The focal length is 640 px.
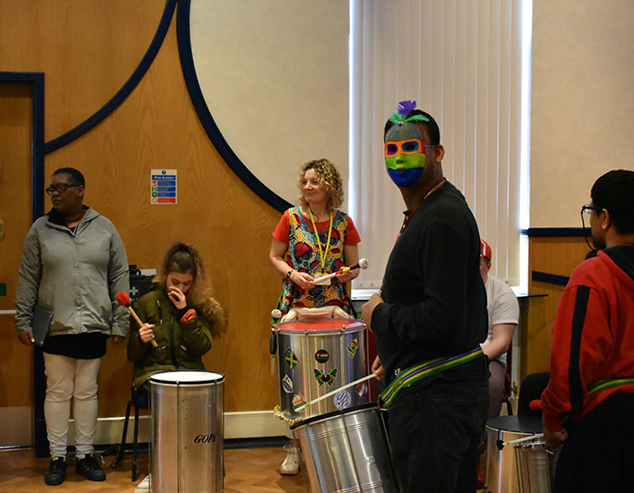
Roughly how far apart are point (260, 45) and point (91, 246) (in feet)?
6.00

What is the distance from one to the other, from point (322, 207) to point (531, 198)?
1795mm

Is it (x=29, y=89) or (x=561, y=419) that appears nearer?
(x=561, y=419)

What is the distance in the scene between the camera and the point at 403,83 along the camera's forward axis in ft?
15.4

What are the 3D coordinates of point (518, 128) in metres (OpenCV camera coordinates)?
(1.53, -0.90, 4.86)

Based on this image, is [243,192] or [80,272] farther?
[243,192]

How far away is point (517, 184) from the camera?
192 inches

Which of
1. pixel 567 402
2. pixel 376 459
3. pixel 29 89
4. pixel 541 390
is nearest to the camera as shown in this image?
pixel 567 402

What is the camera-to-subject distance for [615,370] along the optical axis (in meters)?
1.91

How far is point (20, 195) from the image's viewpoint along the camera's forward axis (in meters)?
4.35

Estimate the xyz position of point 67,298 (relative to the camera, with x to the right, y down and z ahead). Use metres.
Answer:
(-1.46, 0.31, 3.76)

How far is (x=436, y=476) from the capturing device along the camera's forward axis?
1.75 m

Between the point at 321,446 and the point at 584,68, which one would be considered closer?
the point at 321,446

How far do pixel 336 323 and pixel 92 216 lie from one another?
167cm

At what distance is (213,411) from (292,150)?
2.01 metres

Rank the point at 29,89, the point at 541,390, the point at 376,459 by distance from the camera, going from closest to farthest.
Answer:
1. the point at 376,459
2. the point at 541,390
3. the point at 29,89

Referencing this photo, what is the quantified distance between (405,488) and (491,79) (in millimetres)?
3724

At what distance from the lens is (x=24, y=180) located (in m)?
4.35

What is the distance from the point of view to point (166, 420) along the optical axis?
3.25m

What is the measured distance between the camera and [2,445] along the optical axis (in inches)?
171

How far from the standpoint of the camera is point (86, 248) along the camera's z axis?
3838 mm

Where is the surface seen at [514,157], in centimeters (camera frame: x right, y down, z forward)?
(150, -68, 486)

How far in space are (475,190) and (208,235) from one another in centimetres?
200
